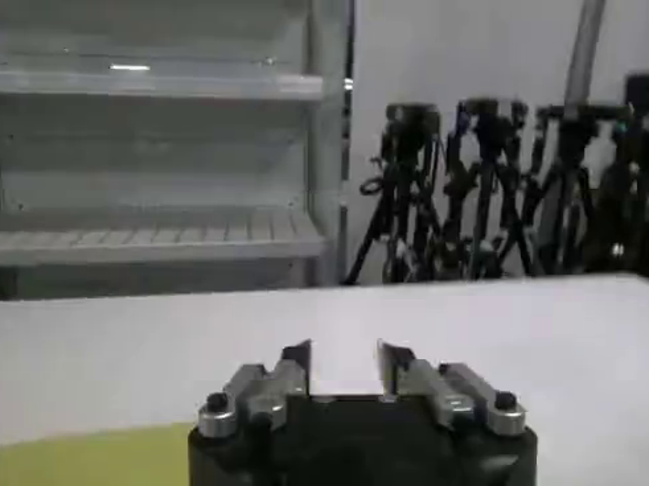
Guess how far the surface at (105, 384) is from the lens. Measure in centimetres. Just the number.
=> 38.5
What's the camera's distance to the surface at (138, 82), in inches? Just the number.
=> 35.9
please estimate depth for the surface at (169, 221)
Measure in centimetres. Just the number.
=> 120.6
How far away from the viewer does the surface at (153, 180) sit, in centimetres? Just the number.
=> 129.6
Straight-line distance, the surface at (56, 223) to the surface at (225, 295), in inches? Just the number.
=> 32.7
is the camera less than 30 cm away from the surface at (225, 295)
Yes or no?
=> no
